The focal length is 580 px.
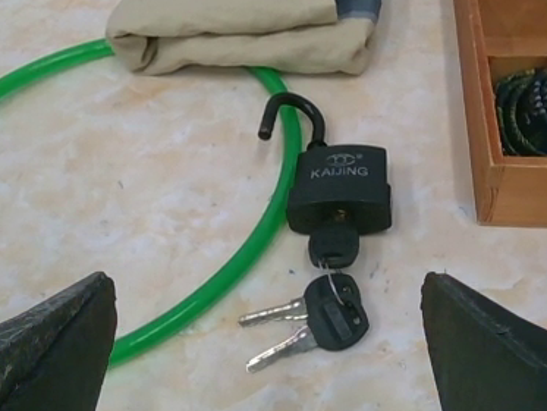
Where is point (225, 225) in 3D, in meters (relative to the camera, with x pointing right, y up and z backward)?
(-0.028, -0.012, -0.339)

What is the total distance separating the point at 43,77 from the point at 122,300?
23.3cm

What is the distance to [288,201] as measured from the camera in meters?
0.316

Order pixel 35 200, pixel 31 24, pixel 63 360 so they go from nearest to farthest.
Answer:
pixel 63 360 → pixel 35 200 → pixel 31 24

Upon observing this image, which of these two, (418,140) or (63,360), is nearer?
(63,360)

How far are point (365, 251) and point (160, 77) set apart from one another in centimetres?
22.2

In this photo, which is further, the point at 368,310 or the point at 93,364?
the point at 368,310

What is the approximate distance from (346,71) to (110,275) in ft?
0.688

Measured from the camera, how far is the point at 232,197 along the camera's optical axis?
35.2cm

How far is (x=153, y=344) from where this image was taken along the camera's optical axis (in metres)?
0.290

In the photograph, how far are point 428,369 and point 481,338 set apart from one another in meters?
0.173

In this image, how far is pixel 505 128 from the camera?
0.997 ft

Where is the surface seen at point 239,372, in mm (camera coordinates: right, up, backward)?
(-16, -81, -279)

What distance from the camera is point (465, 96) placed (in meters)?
0.369

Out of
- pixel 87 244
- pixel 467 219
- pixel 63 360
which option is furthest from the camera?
pixel 87 244

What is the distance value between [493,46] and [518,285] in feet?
0.641

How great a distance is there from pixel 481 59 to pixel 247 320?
0.197 m

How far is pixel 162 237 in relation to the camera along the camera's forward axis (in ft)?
1.114

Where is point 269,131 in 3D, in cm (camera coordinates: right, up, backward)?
(-0.2, 4.4, -34.2)

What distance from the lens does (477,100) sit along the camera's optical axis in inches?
12.58

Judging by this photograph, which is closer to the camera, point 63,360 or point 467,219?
point 63,360

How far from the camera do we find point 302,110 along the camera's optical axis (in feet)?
1.232

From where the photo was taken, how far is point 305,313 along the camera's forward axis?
291mm
